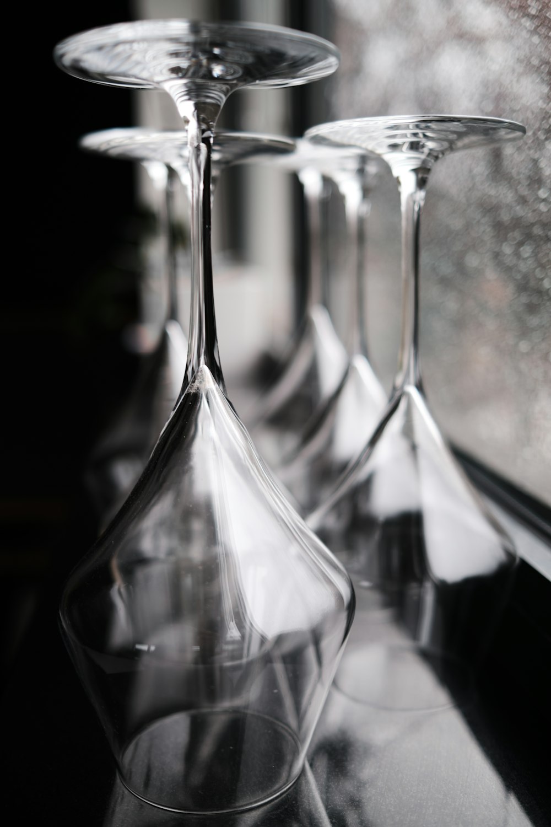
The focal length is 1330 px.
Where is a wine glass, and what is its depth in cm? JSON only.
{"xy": [206, 506], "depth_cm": 37.9}
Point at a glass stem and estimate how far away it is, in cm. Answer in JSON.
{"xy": [201, 245], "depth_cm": 37.8}
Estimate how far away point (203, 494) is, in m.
0.380
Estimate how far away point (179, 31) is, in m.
0.347
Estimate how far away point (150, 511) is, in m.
0.382
